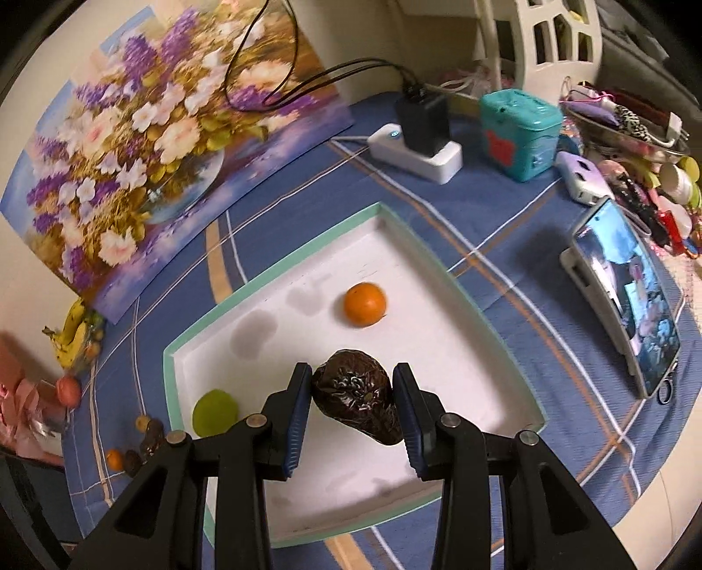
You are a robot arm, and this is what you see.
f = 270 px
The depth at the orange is 198 mm.
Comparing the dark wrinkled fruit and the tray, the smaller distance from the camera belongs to the dark wrinkled fruit.
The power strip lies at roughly 248 mm from the camera.
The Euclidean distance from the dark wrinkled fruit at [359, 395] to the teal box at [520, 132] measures 264 mm.
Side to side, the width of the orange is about 35 mm.
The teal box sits 179 mm from the camera.
